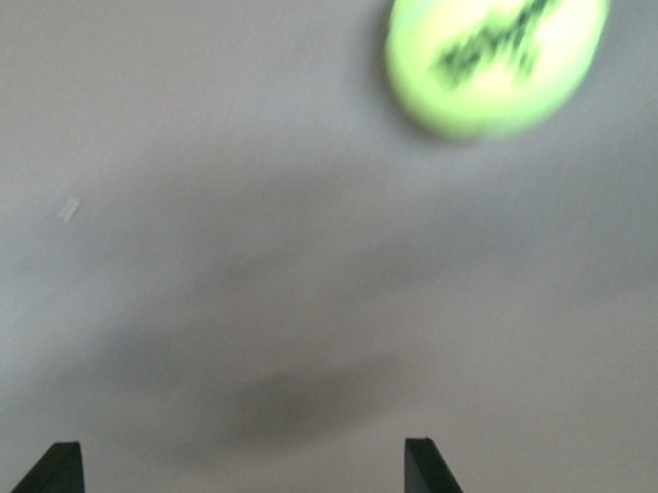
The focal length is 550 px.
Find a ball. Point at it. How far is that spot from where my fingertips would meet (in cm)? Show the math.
Where the fingertips would meet: at (245, 451), depth ≈ 16.4 cm
Ball: at (500, 7), depth ≈ 15.9 cm
Ahead = object depth - fingertip depth = 15.9 - 16.4 = -0.5 cm
Right of the fingertips ≈ 7.5 cm
Down from the fingertips ≈ -13.2 cm
Straight-line distance = sqrt(ahead^2 + right^2 + down^2) = sqrt((-0.5)^2 + 7.5^2 + (-13.2)^2) = 15.2 cm
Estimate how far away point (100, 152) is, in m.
0.245
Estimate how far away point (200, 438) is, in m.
0.266
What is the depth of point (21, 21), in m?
0.238
